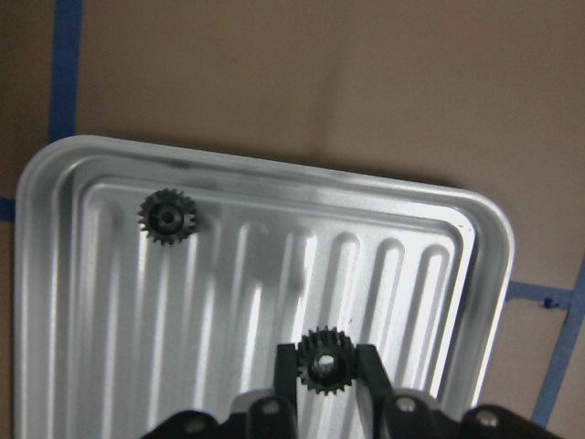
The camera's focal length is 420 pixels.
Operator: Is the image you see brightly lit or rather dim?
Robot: Rather dim
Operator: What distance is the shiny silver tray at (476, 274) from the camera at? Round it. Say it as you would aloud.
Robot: eight inches
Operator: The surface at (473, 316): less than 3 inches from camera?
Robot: no
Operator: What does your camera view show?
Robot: A black gripper holds a small dark gear over a ridged silver tray where another gear lies, with blue tape on the brown surface around it.
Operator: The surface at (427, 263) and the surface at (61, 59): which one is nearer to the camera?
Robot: the surface at (61, 59)
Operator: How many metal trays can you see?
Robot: One
